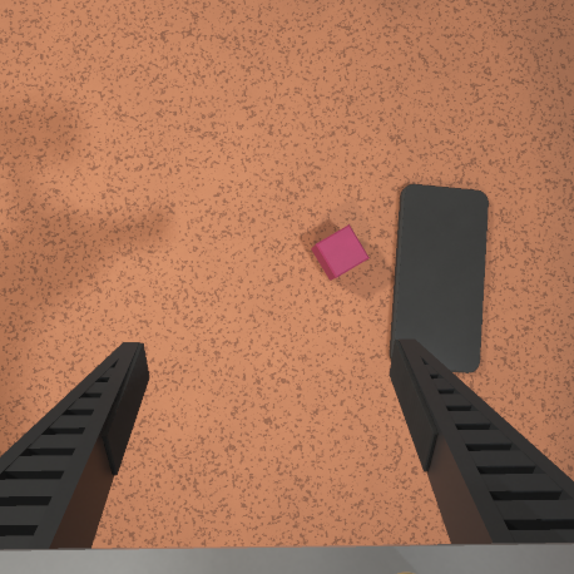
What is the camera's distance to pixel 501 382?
0.378 metres

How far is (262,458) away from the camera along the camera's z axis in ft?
1.183

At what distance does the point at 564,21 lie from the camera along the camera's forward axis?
399 mm

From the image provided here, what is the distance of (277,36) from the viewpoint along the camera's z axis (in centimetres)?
38.0

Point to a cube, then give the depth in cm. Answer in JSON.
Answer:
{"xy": [340, 252], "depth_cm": 34.3}

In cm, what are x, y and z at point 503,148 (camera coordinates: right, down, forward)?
(18.4, -11.8, 38.9)

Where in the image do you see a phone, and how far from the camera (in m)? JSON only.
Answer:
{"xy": [441, 272], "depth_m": 0.371}

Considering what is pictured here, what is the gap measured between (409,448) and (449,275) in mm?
144

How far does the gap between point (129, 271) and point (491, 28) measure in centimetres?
37.4

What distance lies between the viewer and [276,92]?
377mm

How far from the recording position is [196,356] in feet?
1.184

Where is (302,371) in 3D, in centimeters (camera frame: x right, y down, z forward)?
(1.2, 6.9, 36.7)

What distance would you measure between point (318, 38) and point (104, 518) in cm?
43.1

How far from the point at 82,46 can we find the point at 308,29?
19.2 centimetres

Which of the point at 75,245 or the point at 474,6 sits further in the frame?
the point at 474,6

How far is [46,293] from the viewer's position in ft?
1.163

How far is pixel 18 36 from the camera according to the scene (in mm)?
363
